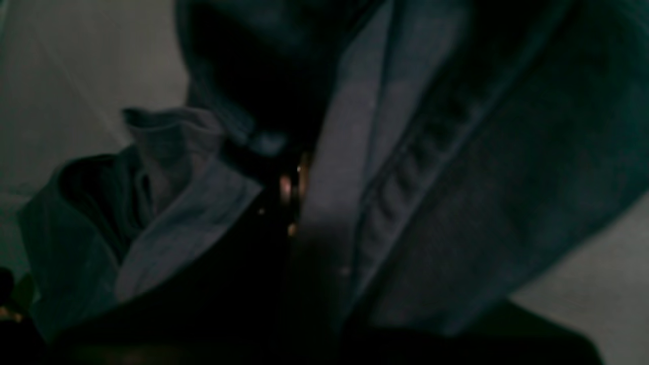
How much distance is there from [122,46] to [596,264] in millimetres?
341

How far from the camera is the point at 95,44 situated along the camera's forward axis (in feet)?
0.81

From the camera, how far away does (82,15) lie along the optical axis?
10.12 inches

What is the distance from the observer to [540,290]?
0.12 meters

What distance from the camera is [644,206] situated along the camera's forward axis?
11.0cm

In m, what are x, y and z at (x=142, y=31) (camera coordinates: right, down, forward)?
(-0.147, -0.122, 0.222)

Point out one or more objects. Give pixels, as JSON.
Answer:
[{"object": "stitched hem", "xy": [405, 177]}]

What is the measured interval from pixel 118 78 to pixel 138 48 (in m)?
0.03

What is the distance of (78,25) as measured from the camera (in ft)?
0.85

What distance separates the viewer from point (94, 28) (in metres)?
0.25

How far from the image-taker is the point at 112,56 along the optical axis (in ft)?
0.78

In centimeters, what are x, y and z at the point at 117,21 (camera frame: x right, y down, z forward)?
(-17.8, -13.9, 23.5)

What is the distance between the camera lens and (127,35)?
229mm
